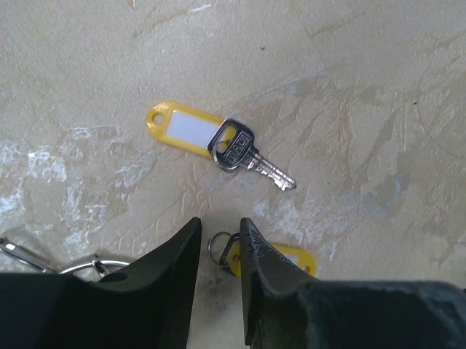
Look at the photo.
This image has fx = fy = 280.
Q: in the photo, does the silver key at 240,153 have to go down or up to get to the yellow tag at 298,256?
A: down
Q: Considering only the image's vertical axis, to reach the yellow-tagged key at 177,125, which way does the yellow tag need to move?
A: up
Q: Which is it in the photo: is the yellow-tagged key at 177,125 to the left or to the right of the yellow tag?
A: left
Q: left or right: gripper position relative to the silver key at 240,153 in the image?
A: left
